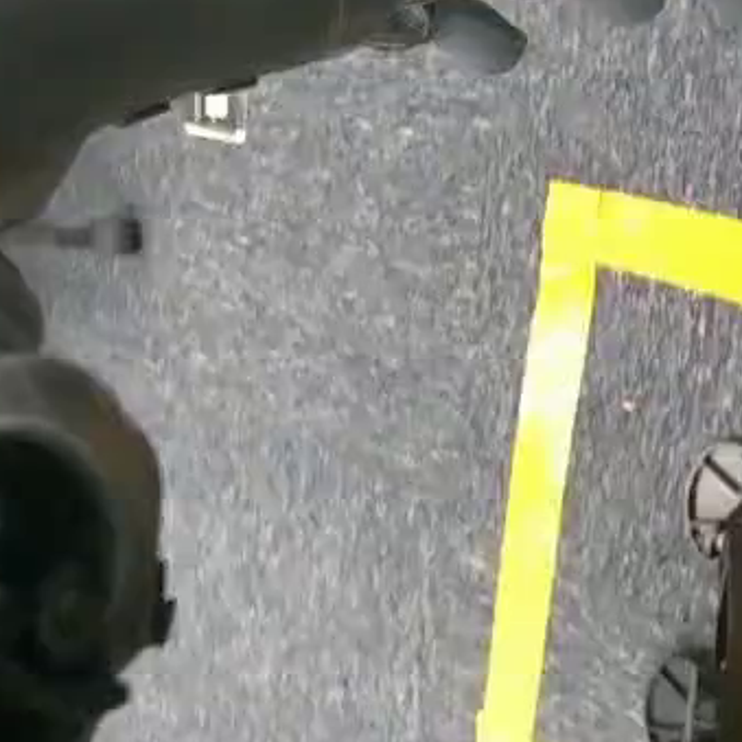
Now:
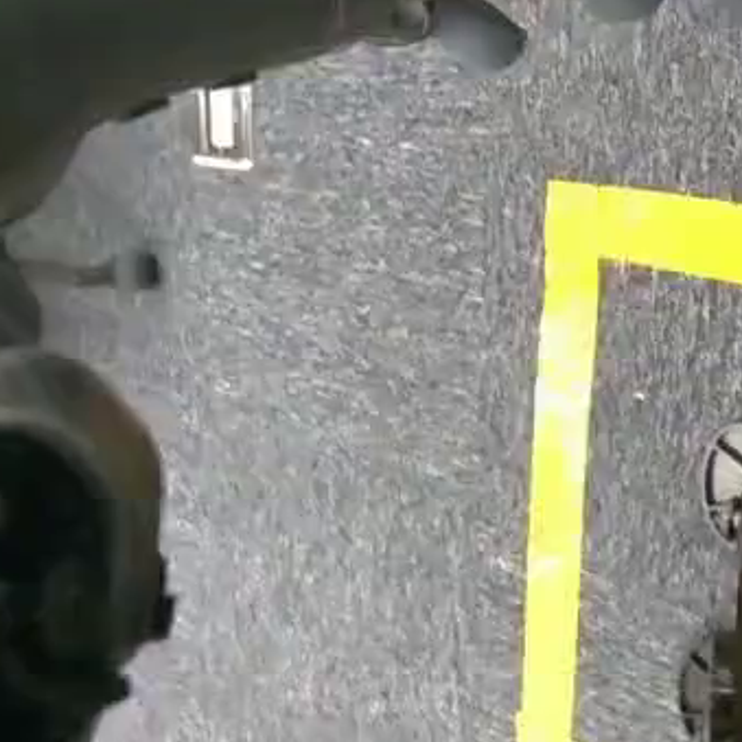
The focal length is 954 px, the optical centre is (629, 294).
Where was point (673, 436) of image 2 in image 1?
[658, 449]
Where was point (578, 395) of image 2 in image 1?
[565, 398]
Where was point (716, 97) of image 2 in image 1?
[730, 112]
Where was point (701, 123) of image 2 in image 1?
[711, 137]
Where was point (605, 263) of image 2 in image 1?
[602, 270]
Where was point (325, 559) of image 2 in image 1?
[291, 541]
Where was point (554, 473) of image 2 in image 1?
[534, 476]
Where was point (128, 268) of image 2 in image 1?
[109, 232]
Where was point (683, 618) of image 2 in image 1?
[655, 632]
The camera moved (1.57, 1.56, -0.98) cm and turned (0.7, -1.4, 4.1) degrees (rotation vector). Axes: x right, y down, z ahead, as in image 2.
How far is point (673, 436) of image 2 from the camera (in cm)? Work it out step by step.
Match in image 1: (658, 449)
Lens distortion: small
Corrected for the turn = (658, 449) rotated by (-0.7, 1.4, -4.1) degrees = (693, 458)
Parallax in y = 458 - 436 = 22 px
Pixels from centre = 458 - 294 = 164 px
Depth = (focal length · move down - pixels from centre · move ahead) / parallax = (954 · 1.56 - 164 · (-0.98)) / 22 = (1488.24 - (-160.72)) / 22 = 1648.96 / 22 = 75.0 cm
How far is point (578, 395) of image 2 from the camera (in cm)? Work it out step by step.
Match in image 1: (565, 398)
Lens distortion: small
Corrected for the turn = (565, 398) rotated by (-0.7, 1.4, -4.1) degrees = (596, 413)
Parallax in x = 596 - 578 = 18 px
Pixels from centre = 596 - 629 = -33 px
Depth = (focal length · move right - pixels from centre · move ahead) / parallax = (954 · 1.57 - (-33) · (-0.98)) / 18 = (1497.78 - 32.34) / 18 = 1465.44 / 18 = 81.4 cm
